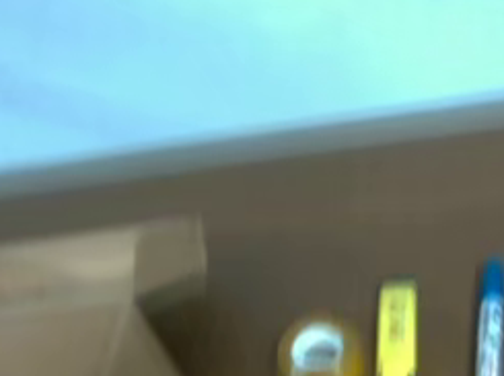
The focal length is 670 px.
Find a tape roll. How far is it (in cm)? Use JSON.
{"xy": [321, 356], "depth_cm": 45.3}
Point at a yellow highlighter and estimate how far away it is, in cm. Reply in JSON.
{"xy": [396, 356], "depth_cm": 43.6}
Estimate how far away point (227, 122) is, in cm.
67.7
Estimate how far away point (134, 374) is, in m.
0.39
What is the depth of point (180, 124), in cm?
68.4
